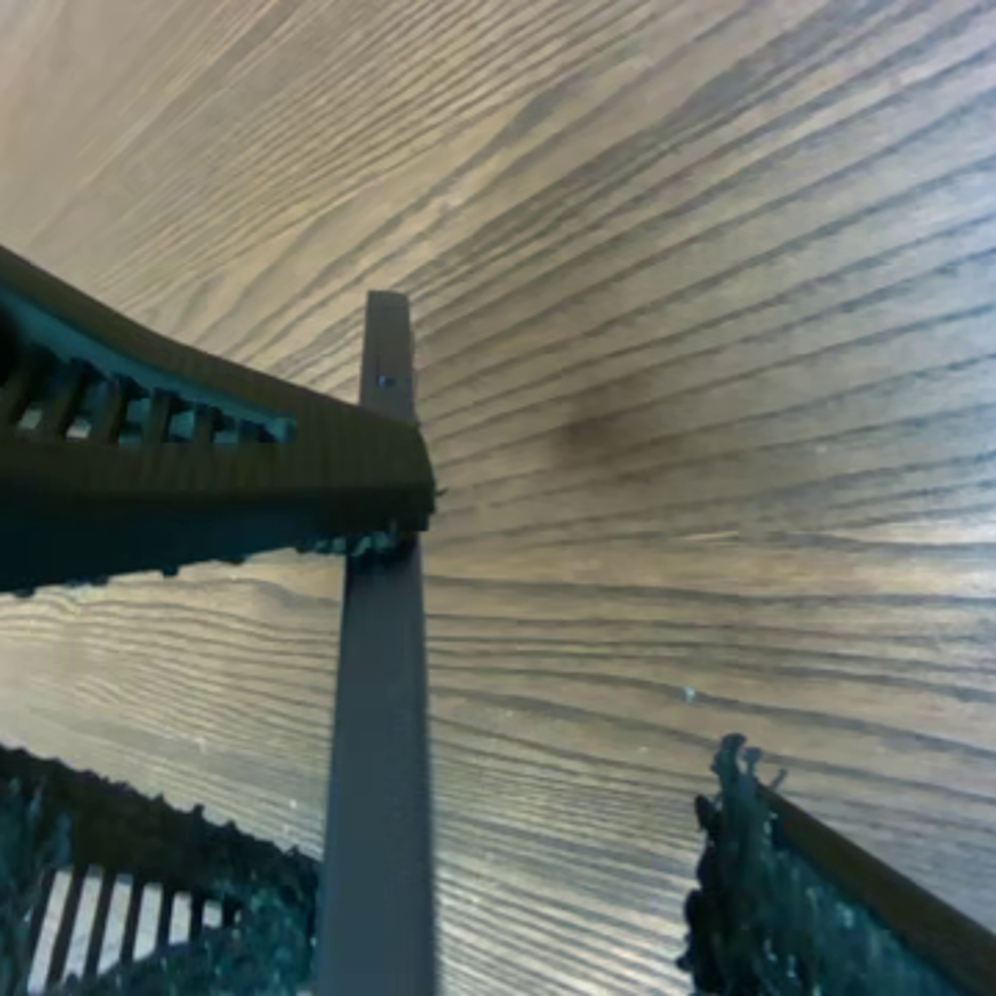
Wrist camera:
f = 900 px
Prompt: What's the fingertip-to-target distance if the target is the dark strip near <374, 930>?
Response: 3.6 cm.

